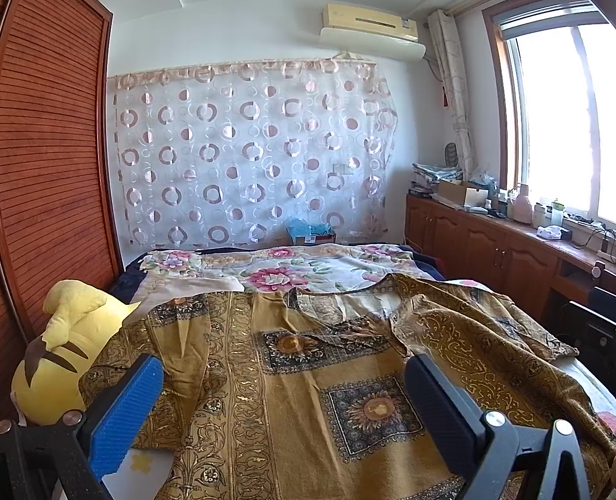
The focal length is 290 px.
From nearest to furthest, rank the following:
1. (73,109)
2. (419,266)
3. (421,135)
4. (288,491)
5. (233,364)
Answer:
1. (288,491)
2. (233,364)
3. (73,109)
4. (419,266)
5. (421,135)

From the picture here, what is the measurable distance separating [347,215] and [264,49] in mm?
1471

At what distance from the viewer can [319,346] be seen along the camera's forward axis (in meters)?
0.346

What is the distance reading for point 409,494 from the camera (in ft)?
0.502

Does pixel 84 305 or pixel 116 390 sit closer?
pixel 116 390

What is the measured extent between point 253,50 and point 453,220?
1.863 meters

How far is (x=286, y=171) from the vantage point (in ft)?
6.823

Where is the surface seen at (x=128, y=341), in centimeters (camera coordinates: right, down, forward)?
(-22.8, 11.3, 30.4)

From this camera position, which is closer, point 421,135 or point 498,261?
point 498,261

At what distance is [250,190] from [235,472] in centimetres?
202.1

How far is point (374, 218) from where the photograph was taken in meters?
2.293

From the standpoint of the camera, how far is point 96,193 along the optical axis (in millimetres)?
977

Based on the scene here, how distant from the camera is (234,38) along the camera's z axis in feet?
5.592

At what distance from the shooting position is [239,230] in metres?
2.130

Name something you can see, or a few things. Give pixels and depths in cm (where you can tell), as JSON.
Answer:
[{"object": "yellow plush toy", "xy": [64, 337], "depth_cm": 38.0}, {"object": "gold-brown patterned garment", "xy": [303, 383], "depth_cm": 29.1}, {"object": "floral bedsheet", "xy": [279, 267], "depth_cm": 130.6}, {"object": "slatted wooden wardrobe", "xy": [8, 197]}]

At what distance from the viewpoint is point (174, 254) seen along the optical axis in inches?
53.25

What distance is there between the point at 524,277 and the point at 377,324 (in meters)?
1.269

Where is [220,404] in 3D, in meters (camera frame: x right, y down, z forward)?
(-0.079, 0.142, 0.229)
